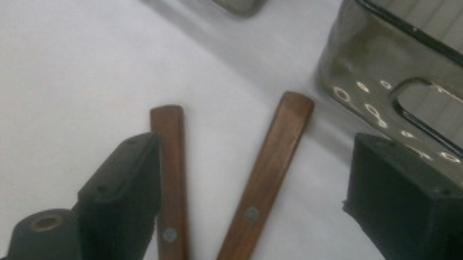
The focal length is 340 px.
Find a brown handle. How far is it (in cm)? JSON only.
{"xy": [292, 112], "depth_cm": 15.9}
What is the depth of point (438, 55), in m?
0.092
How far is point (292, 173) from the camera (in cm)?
16.4
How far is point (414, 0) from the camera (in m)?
0.174
